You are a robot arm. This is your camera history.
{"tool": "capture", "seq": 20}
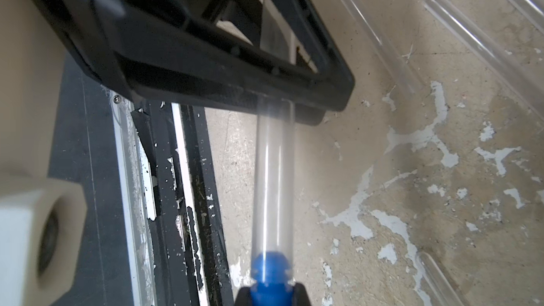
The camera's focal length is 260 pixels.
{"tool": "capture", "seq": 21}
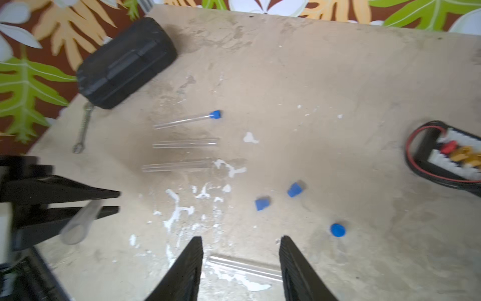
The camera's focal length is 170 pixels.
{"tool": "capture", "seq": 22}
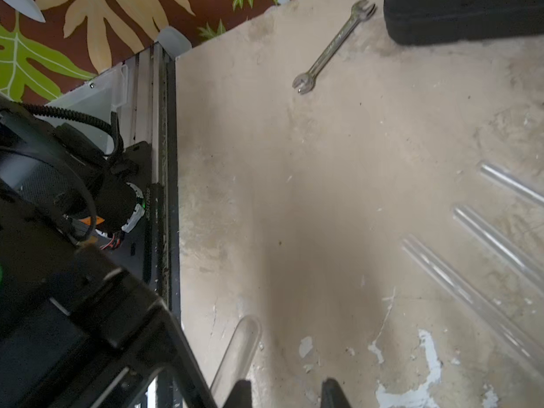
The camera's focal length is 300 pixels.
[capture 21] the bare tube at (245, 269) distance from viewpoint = 24.8 cm
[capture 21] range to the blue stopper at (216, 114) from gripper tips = 28.4 cm
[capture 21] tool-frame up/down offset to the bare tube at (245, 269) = 16.9 cm down
